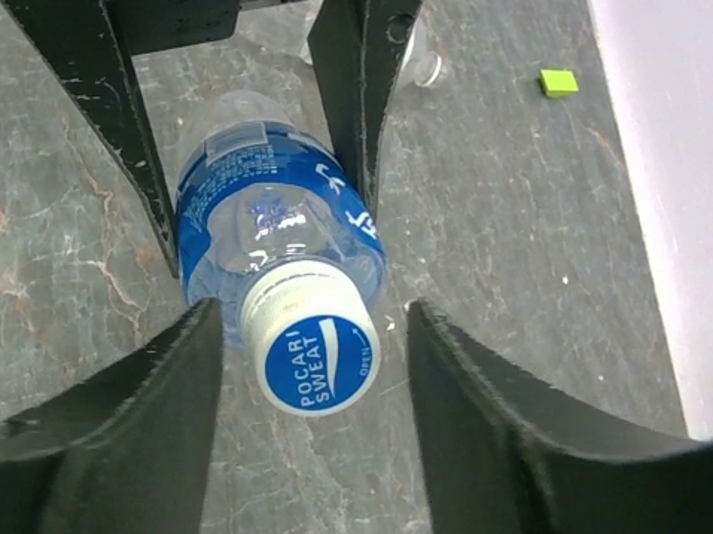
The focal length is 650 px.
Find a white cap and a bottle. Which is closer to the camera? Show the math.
White cap: at (307, 330), depth ≈ 14.0 cm
Bottle: at (282, 252), depth ≈ 16.6 cm
Depths: 14.0 < 16.6
Closer to the camera: white cap
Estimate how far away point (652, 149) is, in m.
0.755
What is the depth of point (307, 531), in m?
0.416
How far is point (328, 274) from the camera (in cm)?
15.1
